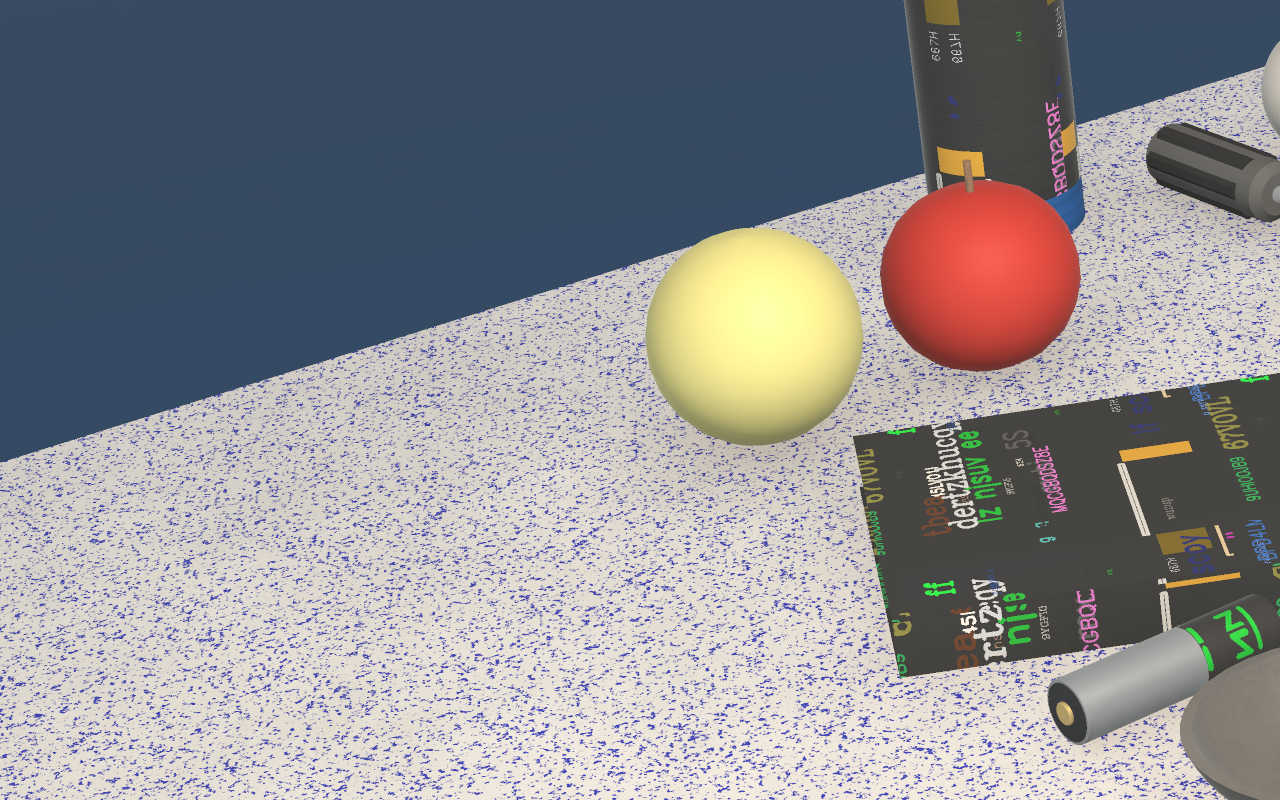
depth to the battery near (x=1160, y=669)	1.03 metres
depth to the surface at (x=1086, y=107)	4.01 metres
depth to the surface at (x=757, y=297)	1.18 metres
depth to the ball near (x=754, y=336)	1.18 metres
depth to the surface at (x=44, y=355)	3.81 metres
